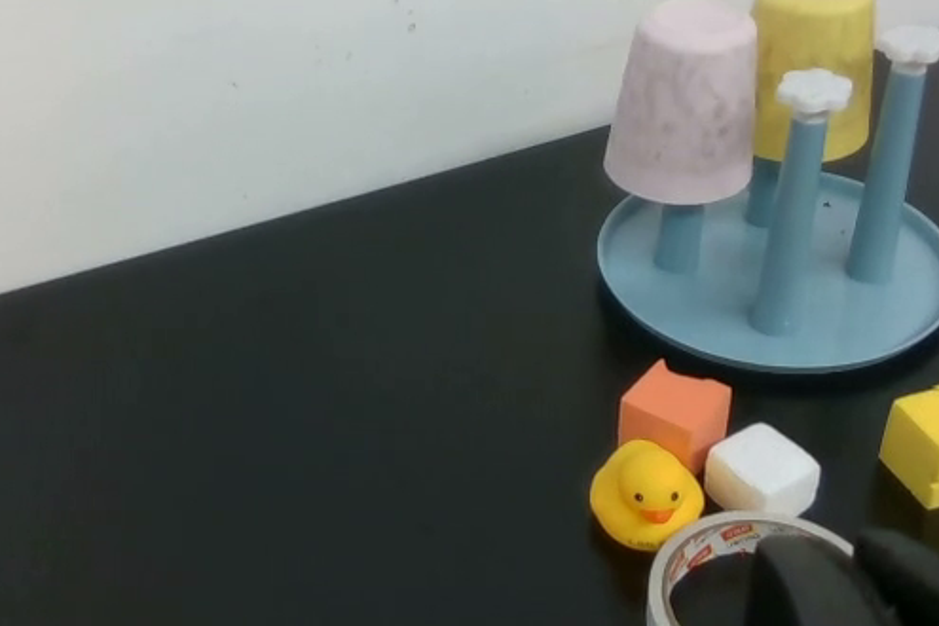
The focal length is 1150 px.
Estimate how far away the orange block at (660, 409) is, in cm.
51.7
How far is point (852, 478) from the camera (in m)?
0.525
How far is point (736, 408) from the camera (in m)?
0.568
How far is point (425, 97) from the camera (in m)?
0.751
